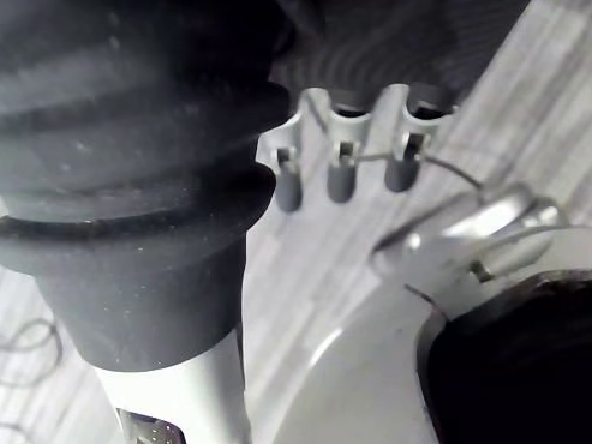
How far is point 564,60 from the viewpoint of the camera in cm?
53.6

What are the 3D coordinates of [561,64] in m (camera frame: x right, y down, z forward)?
(0.395, -0.235, 0.537)

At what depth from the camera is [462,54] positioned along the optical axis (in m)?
0.079

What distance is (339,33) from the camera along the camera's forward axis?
66mm

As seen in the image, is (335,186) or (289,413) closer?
(289,413)

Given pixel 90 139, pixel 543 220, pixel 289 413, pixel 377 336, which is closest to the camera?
pixel 90 139

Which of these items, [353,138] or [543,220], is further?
[543,220]

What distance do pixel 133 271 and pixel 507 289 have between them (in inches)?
8.01

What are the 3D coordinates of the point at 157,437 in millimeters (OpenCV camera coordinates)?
(-28, 44, 72)

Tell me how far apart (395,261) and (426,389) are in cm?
46.6

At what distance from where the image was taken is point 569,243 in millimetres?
209

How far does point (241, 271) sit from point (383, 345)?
0.358 ft

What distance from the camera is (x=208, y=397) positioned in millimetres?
70

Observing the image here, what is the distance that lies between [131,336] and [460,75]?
0.294ft

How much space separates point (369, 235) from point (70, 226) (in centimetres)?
56.7

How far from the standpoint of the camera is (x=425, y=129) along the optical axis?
13.2 cm

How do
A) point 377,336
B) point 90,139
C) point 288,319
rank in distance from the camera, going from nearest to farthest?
1. point 90,139
2. point 377,336
3. point 288,319

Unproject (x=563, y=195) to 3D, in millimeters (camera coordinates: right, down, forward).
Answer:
(398, -40, 523)

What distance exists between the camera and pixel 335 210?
610 mm

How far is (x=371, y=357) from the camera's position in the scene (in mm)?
151

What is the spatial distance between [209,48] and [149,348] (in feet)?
0.159

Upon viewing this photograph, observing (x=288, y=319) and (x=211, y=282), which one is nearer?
(x=211, y=282)

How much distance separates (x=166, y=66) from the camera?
0.044 meters
